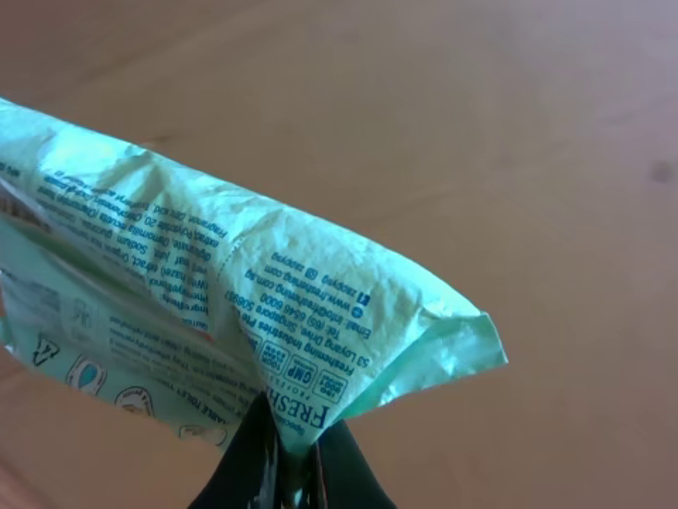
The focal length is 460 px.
how far the surface at (324, 420) from the surface at (321, 171)
1) 37.7 cm
2) 22.4 cm
3) 7.9 cm
4) 13.3 cm

2

how far the surface at (242, 98) from the surface at (472, 433)
1) 65.5 cm
2) 31.4 cm

2

how far the surface at (278, 400) from the surface at (531, 382)
1) 34.9 cm
2) 23.2 cm

1

From the camera's point of view, is the surface at (324, 420) more than 3 cm away?
1) No
2) Yes

2

What is the distance between the camera and the surface at (472, 433)?
1) 184.0 cm
2) 84.2 cm
3) 17.6 cm
4) 38.5 cm

4

Is the surface at (278, 400) or is the surface at (242, 98) the farther one from the camera?
1) the surface at (242, 98)
2) the surface at (278, 400)

1

Which is the far one, the surface at (531, 382) or the surface at (513, 43)?
1) the surface at (531, 382)
2) the surface at (513, 43)

1

